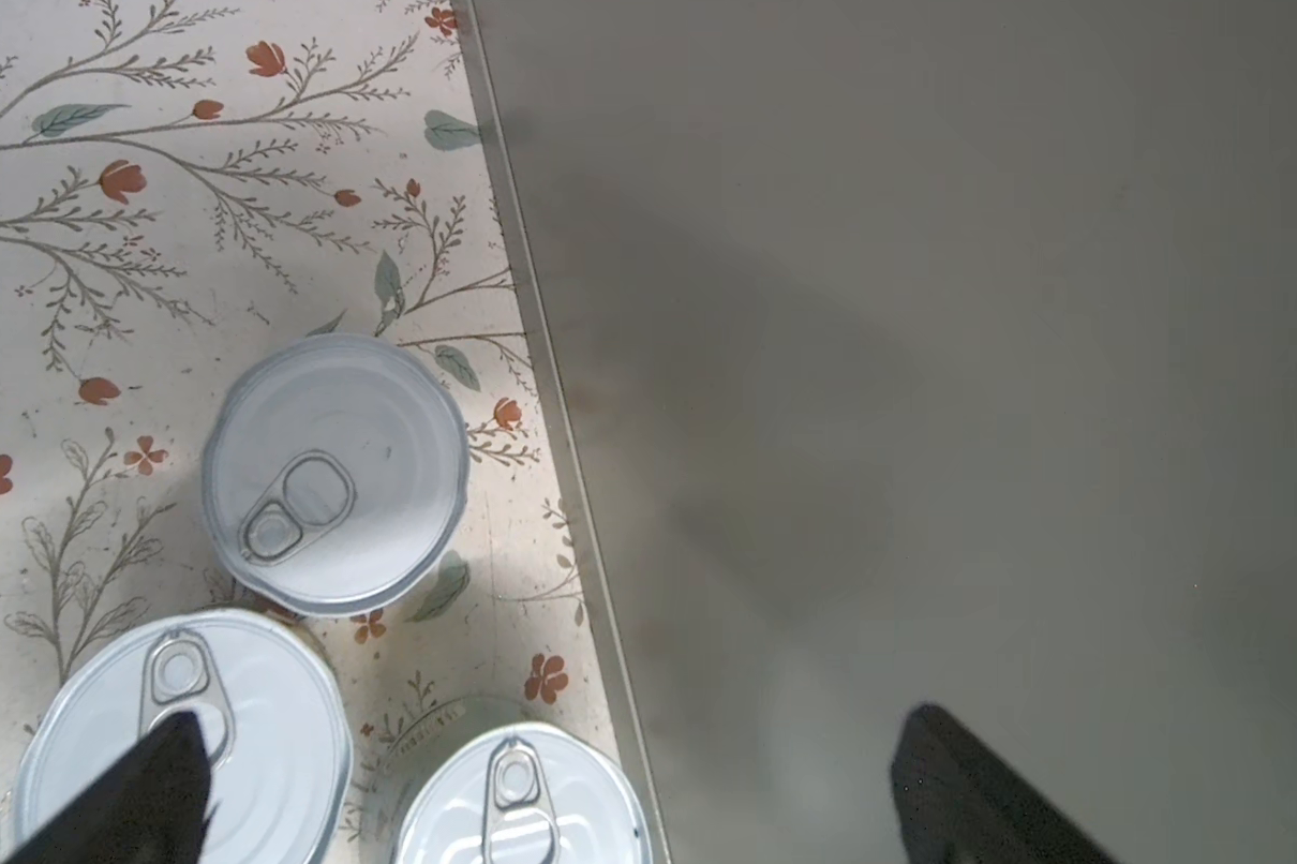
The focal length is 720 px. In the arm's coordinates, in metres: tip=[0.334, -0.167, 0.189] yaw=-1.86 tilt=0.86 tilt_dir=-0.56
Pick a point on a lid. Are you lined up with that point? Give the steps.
Lid: pixel (340, 459)
Spot straight below the gripper: (390, 675)
Gap right in the picture ~ -0.025 m
Gap up in the picture ~ 0.057 m
Picture right, in the arm's axes = (cos(yaw), sin(yaw)) = (cos(-1.86), sin(-1.86)) = (-0.285, -0.958)
Picture up, in the arm's axes = (-sin(yaw), cos(yaw)) = (0.958, -0.285)
Move = gap right * picture right + gap up * picture up = -0.025 * (-0.285, -0.958) + 0.057 * (0.958, -0.285) = (0.062, 0.008) m
New position = tip + move = (0.334, -0.167) + (0.062, 0.008) = (0.396, -0.159) m
Distance to move = sqrt(0.062**2 + 0.008**2) = 0.063 m
Lined up (within 0.02 m)? 0.063 >= 0.02, so no
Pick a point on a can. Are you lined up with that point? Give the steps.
Can: pixel (504, 821)
Spot straight below the gripper: (390, 675)
Gap right in the picture ~ 0.026 m
Gap up in the picture ~ -0.032 m
Picture right, in the arm's axes = (cos(yaw), sin(yaw)) = (cos(-1.86), sin(-1.86)) = (-0.285, -0.958)
Picture up, in the arm's axes = (-sin(yaw), cos(yaw)) = (0.958, -0.285)
Move = gap right * picture right + gap up * picture up = 0.026 * (-0.285, -0.958) + (-0.032) * (0.958, -0.285) = (-0.038, -0.016) m
New position = tip + move = (0.334, -0.167) + (-0.038, -0.016) = (0.296, -0.183) m
Distance to move = sqrt((-0.038)**2 + (-0.016)**2) = 0.041 m
Lined up (within 0.02 m)? 0.041 >= 0.02, so no
